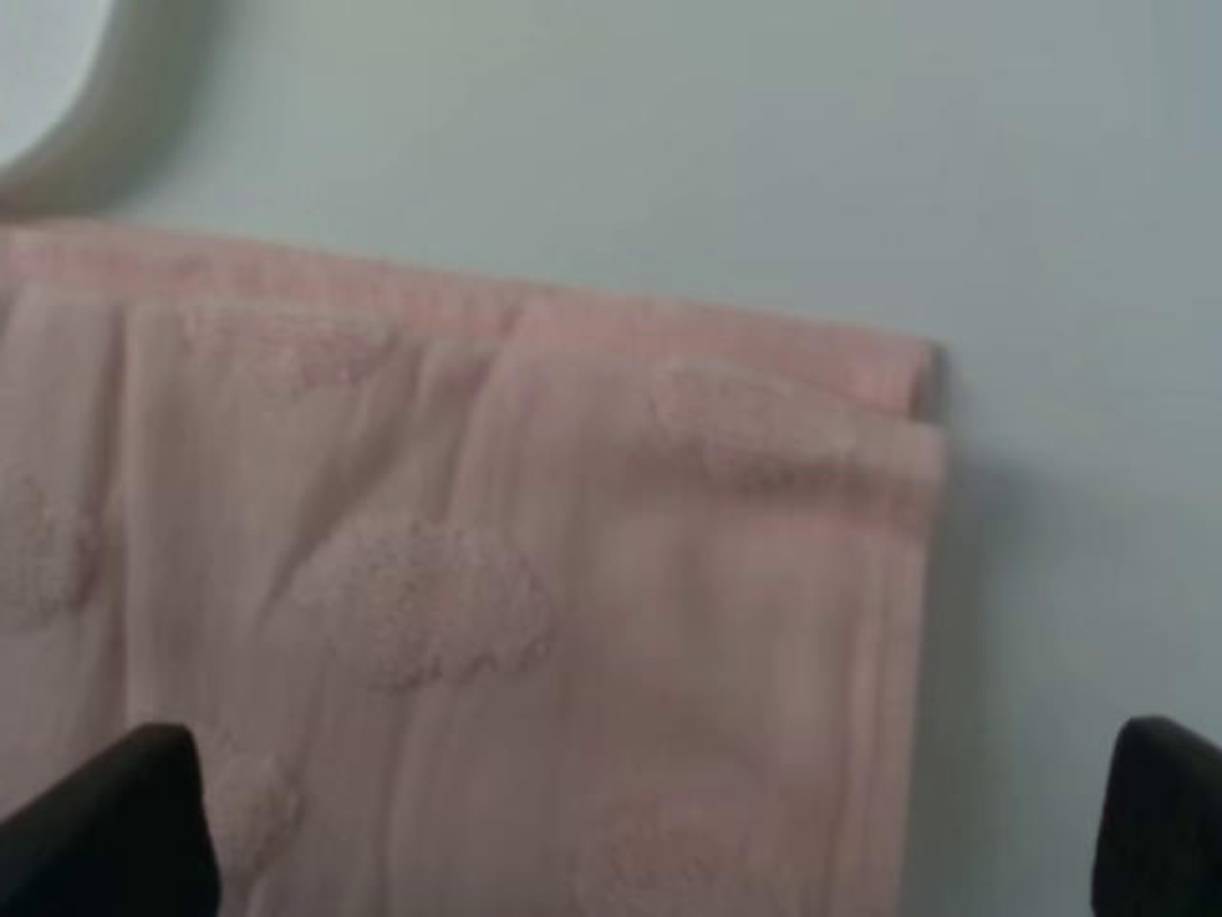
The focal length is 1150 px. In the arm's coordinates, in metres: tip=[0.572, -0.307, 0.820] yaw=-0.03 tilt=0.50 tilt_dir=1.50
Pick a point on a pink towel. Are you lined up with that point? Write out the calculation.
Pink towel: pixel (516, 587)
Spot straight below the gripper: (624, 691)
Gap right in the image ≈ -0.020 m
Gap up in the image ≈ 0.018 m
Image right, in the arm's axes = (cos(yaw), sin(yaw)) = (cos(-0.03), sin(-0.03)) = (1.000, -0.030)
Image up, in the arm's axes = (-sin(yaw), cos(yaw)) = (0.030, 1.000)
Move = gap right * image right + gap up * image up = -0.020 * (1.000, -0.030) + 0.018 * (0.030, 1.000) = (-0.019, 0.019) m
New position = tip + move = (0.572, -0.307) + (-0.019, 0.019) = (0.553, -0.288) m
Length of the move = sqrt((-0.019)^2 + 0.019^2) = 0.027 m
Lined up (within 0.02 m)? 0.027 >= 0.02, so no
